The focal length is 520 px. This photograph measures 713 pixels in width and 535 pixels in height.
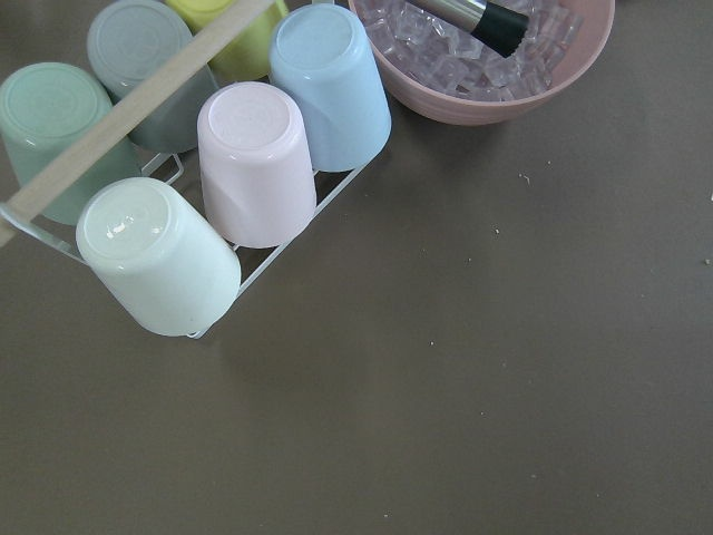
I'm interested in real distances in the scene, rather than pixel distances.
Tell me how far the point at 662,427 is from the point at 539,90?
0.284m

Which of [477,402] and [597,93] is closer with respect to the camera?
[477,402]

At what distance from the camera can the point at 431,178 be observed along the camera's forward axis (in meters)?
0.445

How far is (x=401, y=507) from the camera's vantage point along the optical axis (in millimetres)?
390

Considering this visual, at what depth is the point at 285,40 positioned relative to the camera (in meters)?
0.292

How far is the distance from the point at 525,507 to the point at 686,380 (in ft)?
0.551

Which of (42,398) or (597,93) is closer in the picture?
(42,398)

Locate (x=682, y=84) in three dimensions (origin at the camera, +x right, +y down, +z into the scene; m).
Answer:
(0.299, -0.171, 0.474)

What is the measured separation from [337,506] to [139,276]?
0.234m

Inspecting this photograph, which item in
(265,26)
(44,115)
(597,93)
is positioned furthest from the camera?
(597,93)

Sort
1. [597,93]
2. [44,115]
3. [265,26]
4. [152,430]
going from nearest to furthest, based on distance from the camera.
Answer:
1. [44,115]
2. [265,26]
3. [152,430]
4. [597,93]

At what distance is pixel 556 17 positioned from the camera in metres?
0.421

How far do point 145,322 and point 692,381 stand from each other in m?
0.416

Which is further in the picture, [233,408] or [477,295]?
[477,295]

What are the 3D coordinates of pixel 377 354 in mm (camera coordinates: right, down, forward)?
(16, 67, 412)

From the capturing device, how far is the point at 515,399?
409mm

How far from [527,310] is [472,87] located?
0.185m

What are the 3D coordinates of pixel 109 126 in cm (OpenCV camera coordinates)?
(-12.5, -7.3, 26.1)

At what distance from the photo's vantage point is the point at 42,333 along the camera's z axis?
0.406 meters

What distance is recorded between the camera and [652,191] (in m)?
0.451

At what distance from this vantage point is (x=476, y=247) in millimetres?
434

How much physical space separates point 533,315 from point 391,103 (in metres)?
0.220

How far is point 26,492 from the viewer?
1.252ft
